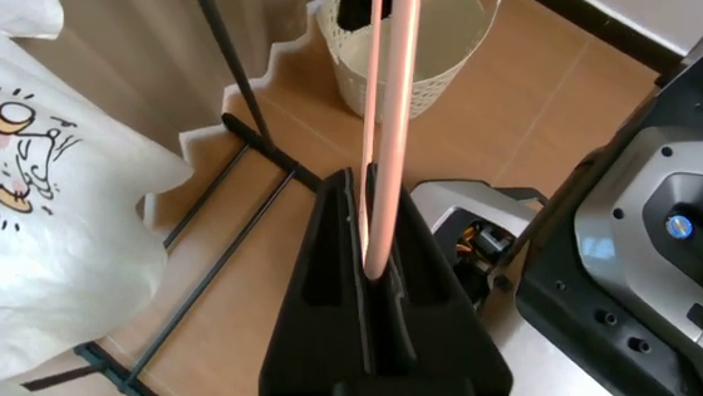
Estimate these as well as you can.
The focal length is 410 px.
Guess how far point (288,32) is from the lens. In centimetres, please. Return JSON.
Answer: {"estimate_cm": 130.9}
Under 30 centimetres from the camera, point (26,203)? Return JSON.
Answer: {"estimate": false}
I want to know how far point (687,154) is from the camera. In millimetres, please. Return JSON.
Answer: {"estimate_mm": 312}
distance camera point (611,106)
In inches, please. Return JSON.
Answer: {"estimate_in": 54.1}
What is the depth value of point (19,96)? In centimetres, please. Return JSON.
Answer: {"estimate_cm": 45.2}
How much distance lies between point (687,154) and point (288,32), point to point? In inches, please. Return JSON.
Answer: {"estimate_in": 47.4}
